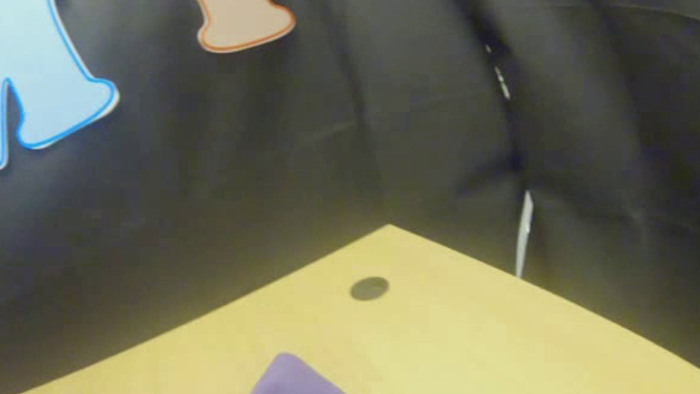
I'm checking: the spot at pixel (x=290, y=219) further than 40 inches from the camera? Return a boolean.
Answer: false
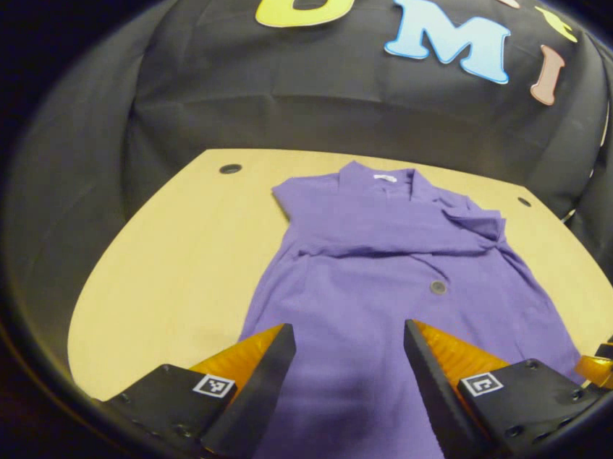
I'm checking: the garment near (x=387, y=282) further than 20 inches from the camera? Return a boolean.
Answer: false
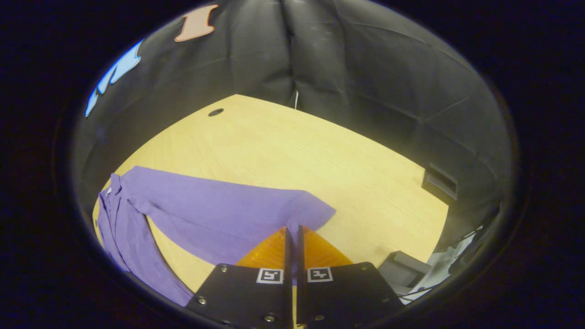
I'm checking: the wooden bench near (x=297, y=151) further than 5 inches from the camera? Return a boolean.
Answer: true
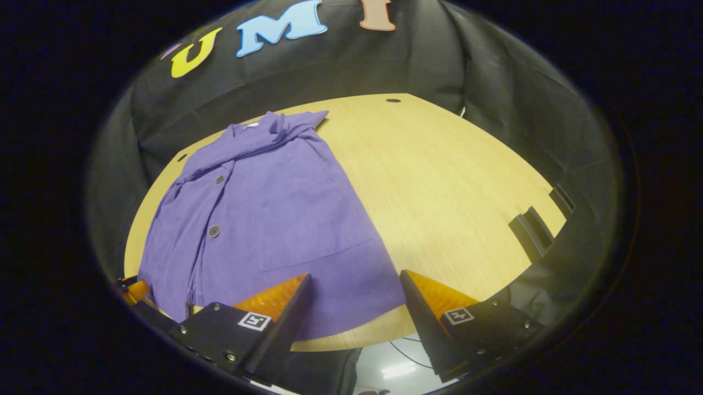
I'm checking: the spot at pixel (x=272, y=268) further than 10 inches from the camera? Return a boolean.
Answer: false
